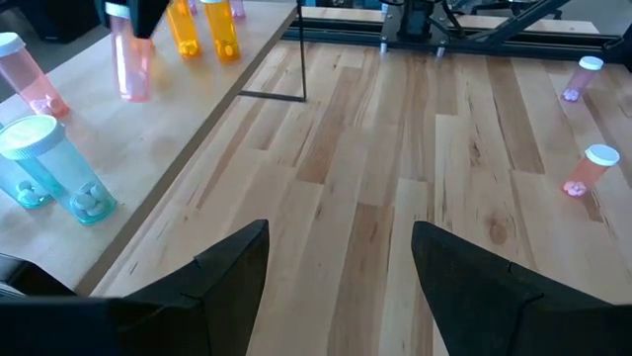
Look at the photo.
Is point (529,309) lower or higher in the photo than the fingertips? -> lower
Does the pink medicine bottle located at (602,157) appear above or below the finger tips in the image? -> above
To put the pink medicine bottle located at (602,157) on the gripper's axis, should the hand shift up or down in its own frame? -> down
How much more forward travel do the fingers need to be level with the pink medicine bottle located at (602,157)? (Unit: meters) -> 0.22 meters
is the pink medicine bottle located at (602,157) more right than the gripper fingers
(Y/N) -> Y
